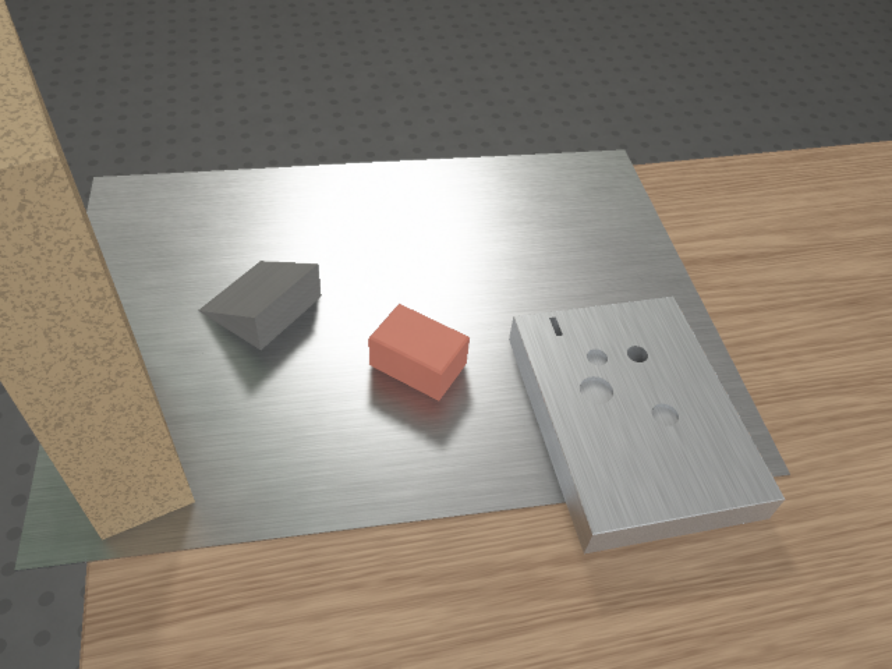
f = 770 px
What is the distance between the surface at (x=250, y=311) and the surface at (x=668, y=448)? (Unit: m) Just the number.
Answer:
0.26
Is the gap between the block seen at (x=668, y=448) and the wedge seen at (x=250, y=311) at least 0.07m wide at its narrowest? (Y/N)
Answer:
Y
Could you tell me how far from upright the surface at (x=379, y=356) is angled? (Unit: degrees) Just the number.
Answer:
0
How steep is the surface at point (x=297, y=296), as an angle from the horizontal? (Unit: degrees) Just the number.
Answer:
90
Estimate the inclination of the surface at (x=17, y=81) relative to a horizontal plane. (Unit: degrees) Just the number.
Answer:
0
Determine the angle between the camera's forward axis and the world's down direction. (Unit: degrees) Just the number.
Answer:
40
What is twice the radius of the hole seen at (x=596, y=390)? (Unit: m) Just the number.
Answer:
0.02
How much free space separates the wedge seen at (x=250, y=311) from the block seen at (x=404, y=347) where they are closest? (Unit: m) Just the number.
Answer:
0.06
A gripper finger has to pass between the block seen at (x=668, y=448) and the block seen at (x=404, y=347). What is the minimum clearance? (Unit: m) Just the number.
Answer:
0.03
